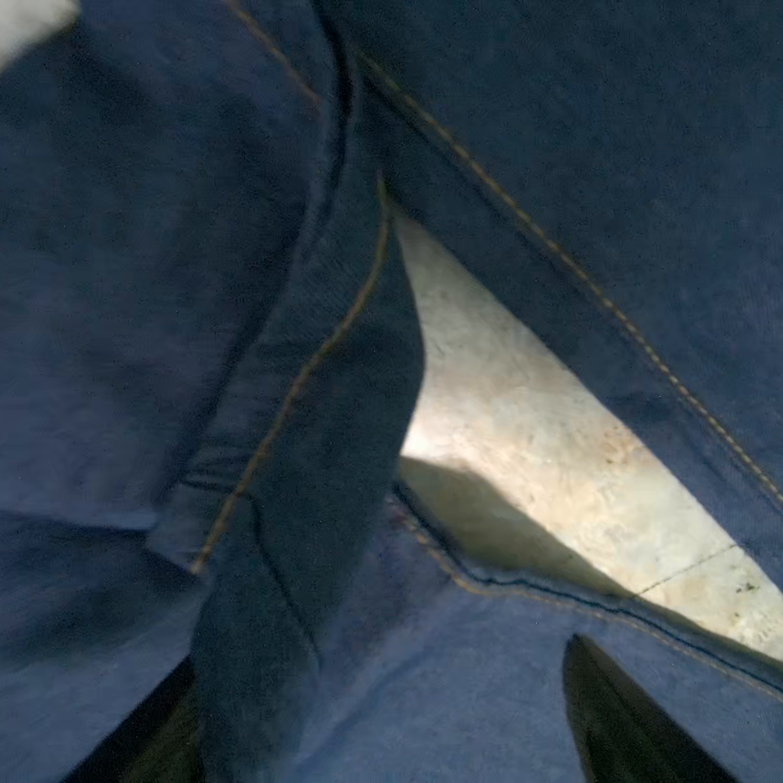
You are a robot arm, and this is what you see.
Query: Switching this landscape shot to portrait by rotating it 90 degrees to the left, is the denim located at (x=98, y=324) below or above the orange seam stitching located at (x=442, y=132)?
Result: Below
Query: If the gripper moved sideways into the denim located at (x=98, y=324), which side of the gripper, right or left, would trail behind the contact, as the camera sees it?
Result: Right
